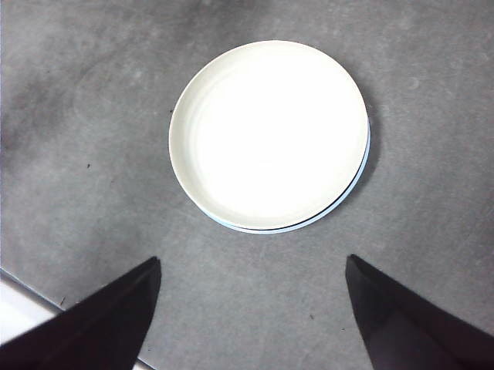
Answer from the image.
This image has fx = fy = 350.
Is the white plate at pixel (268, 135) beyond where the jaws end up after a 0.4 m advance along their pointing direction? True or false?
false
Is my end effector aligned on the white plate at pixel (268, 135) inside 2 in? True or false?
true
